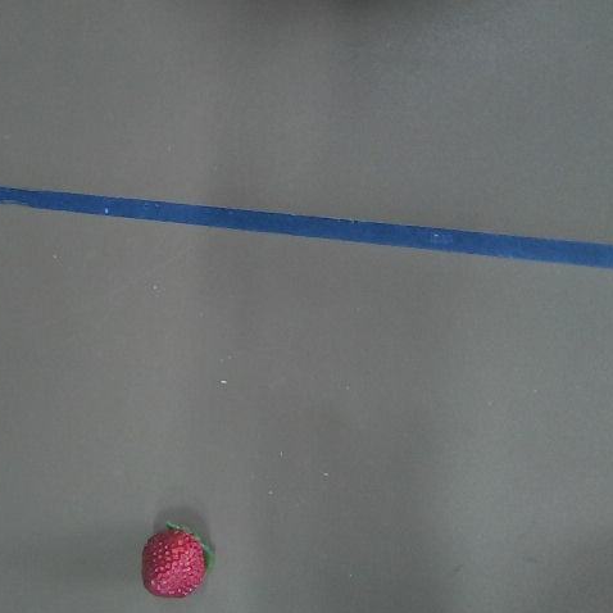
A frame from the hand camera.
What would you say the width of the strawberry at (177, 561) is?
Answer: 3.3cm
